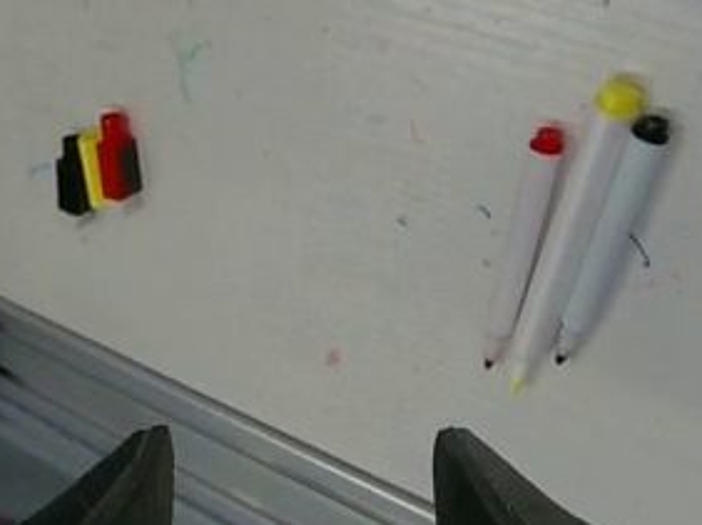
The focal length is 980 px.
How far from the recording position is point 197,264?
397 millimetres

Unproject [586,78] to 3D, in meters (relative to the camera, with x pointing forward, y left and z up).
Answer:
(0.275, -0.065, 0.051)

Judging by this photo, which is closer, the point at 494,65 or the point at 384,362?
the point at 494,65

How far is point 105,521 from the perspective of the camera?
100mm

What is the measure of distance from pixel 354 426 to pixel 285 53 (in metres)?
0.148

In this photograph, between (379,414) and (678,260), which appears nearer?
(678,260)

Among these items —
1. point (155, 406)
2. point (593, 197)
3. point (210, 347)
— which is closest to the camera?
point (593, 197)

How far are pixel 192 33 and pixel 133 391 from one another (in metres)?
0.189

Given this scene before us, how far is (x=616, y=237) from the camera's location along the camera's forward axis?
288 mm

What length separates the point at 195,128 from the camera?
14.39 inches

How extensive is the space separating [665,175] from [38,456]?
1.252 ft

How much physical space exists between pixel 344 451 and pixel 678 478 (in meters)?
0.134

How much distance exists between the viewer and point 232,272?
387 millimetres

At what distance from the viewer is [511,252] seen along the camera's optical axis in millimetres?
309

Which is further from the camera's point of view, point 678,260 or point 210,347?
point 210,347

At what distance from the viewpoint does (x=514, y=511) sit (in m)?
0.106

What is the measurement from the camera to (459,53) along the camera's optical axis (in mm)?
293

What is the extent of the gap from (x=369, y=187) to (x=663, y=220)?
0.098 meters

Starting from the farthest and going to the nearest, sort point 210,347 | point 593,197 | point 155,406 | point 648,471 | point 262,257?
1. point 155,406
2. point 210,347
3. point 262,257
4. point 648,471
5. point 593,197

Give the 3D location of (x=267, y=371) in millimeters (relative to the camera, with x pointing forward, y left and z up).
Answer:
(401, 34, -44)

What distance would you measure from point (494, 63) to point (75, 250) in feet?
0.756

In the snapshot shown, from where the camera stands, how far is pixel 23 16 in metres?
0.392

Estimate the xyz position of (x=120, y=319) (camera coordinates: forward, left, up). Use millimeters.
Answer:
(441, 105, -26)
